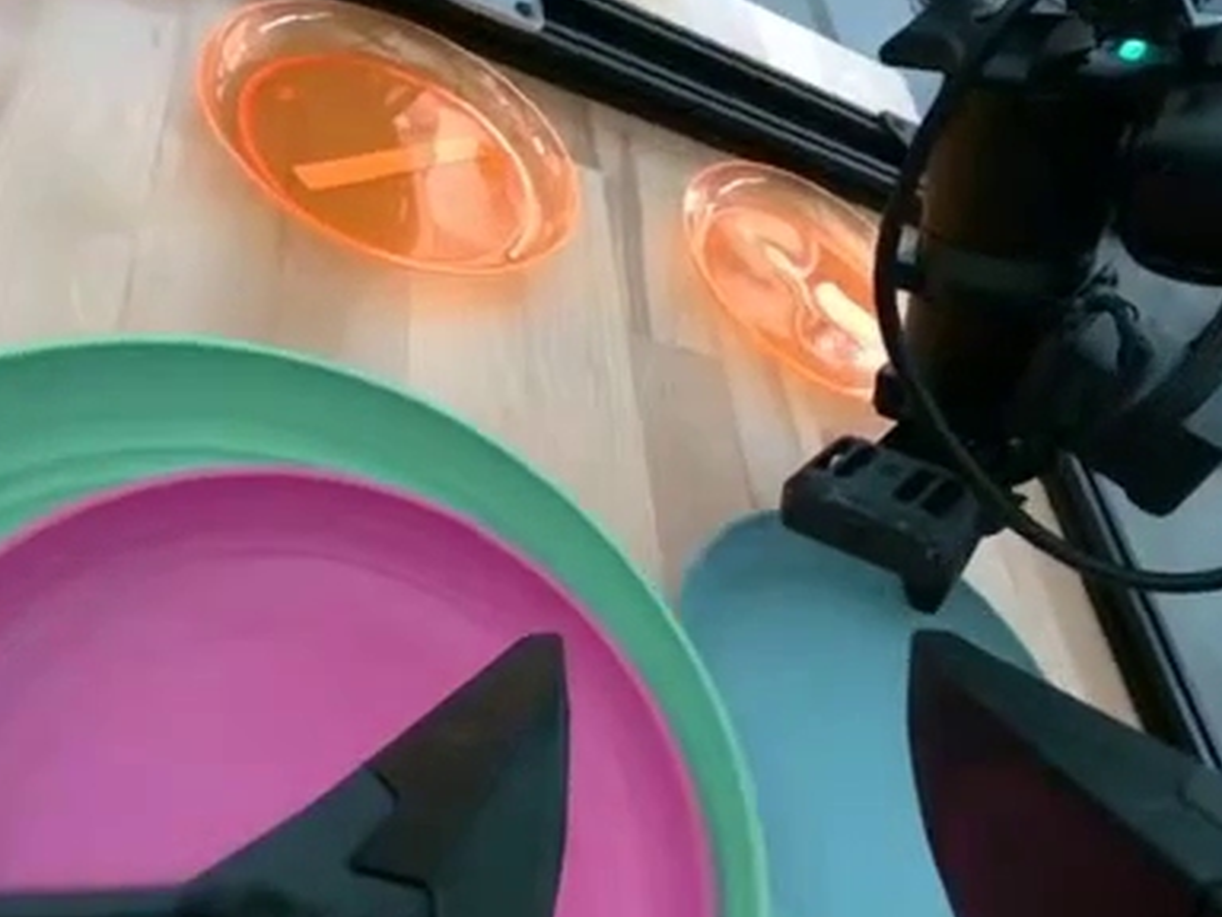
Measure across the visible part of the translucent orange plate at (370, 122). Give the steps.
Physical span ≈ 16.3 cm
Edges: (205, 46), (572, 229)
Apparent span = √((572 − 205)² + (229 − 46)²) = 410 px
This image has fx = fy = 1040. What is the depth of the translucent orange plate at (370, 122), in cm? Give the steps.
Depth = focal length × physical span ÷ apparent span = 1040 × 16.3 ÷ 410 = 41.3 cm
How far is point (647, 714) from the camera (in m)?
0.275
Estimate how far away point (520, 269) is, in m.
0.426
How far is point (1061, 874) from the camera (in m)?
0.074
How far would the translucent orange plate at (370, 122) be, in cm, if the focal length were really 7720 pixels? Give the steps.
Depth = focal length × physical span ÷ apparent span = 7720 × 16.3 ÷ 410 = 306.9 cm
